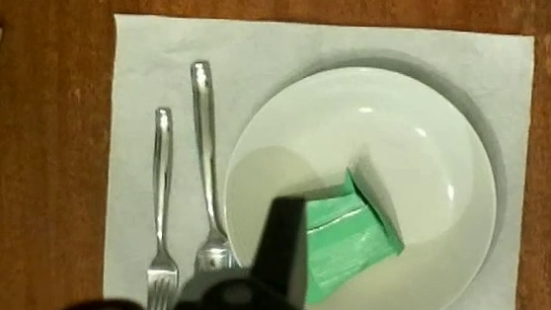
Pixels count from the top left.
Report the depth value at the green square located at [352, 239].
=> About 0.577m.
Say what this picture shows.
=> It shows a place setting on a wooden table, with a green packet on a white plate, metal cutlery beside it and a dark gripper in front.
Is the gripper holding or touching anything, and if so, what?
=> Possibly the green packet
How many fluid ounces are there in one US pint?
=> There are 16 US fluid ounces in one US pint.
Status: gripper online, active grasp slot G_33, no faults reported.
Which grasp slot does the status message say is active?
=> The active grasp slot is G_33.
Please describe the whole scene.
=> A white plate with a green packet on it sits on a pale mat, which lies on a brown wooden surface. Metal cutlery, including a fork, is laid to the left of the plate. Part of a dark gripper reaches in from the bottom edge.
Tell me the distance between the silver fork located at [163, 193] and the white plate located at [436, 186].
=> About 0.232m.
